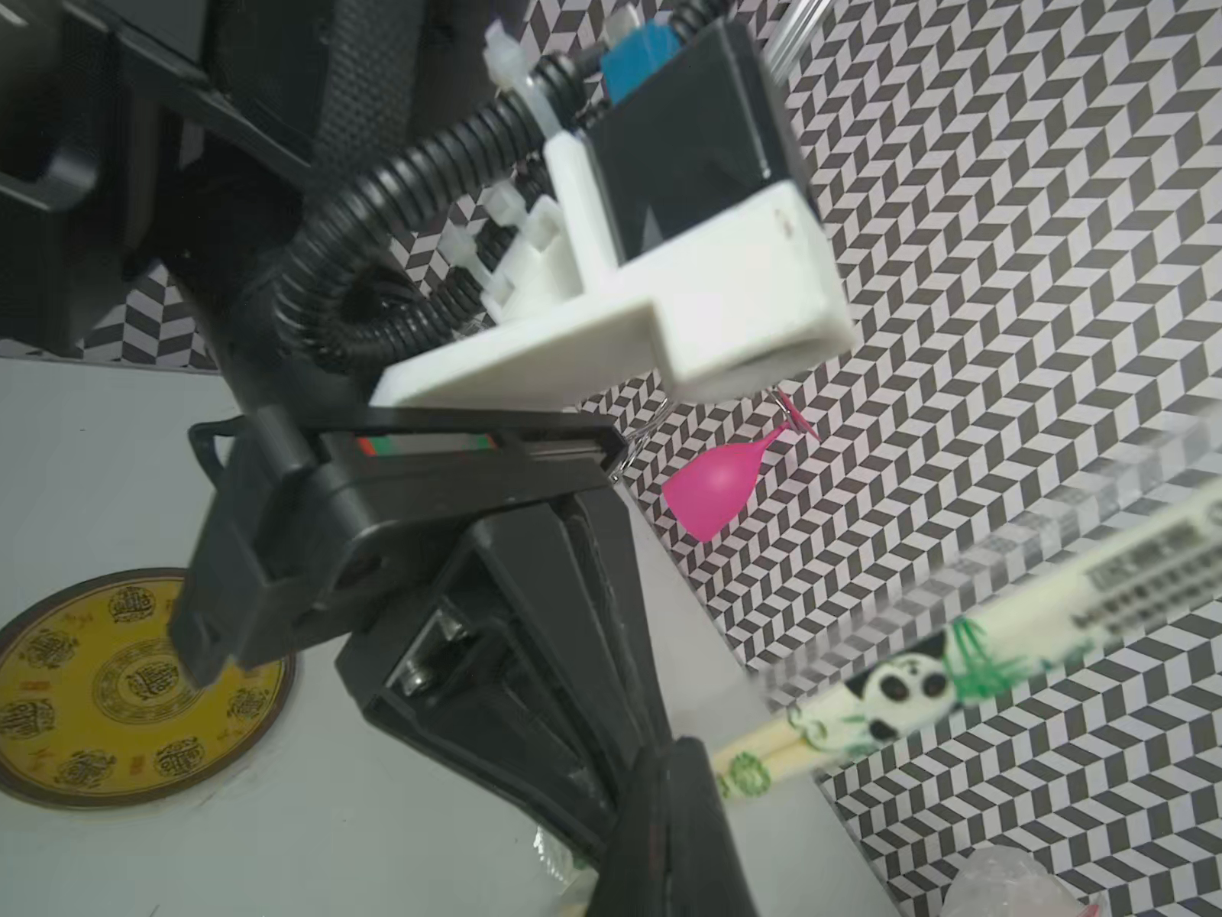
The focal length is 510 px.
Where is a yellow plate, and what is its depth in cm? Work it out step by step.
Location: (88, 724)
Edge pixels: (71, 588), (173, 792)
Apparent size = √((173 − 71)² + (792 − 588)²) = 228 px
Actual size ≈ 15.5 cm
Distance from the camera = focal length × actual size / apparent size = 510 × 15.5 / 228 = 34.7 cm
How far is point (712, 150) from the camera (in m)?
0.073
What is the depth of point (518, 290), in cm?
10.1
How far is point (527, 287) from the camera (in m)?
0.100
